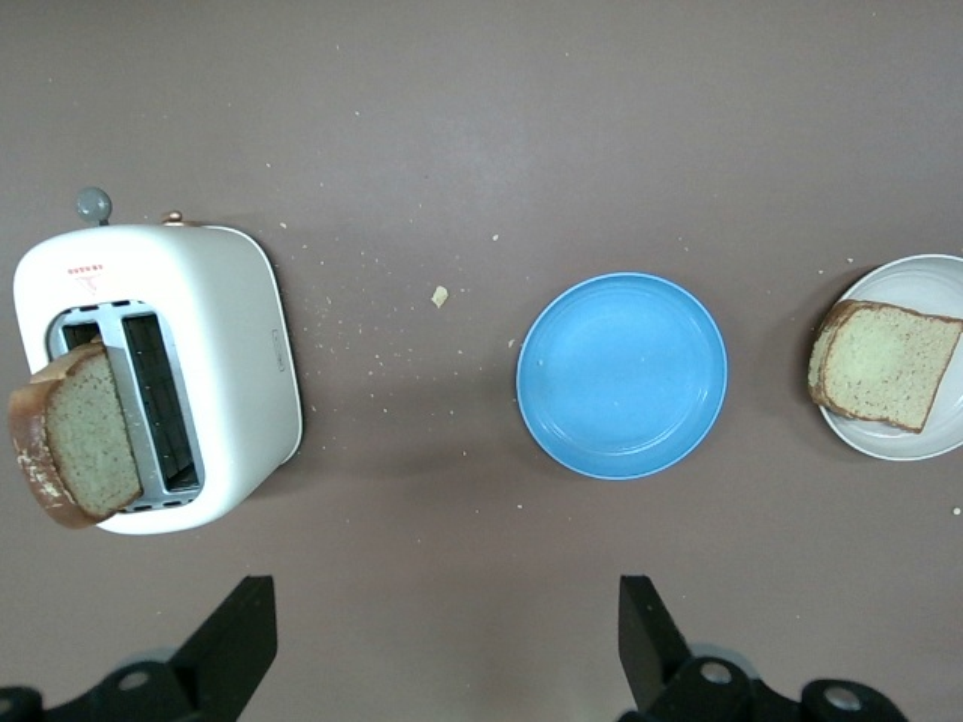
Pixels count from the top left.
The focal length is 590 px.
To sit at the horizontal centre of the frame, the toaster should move right.
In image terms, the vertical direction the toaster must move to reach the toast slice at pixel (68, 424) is down.
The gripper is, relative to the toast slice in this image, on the right.
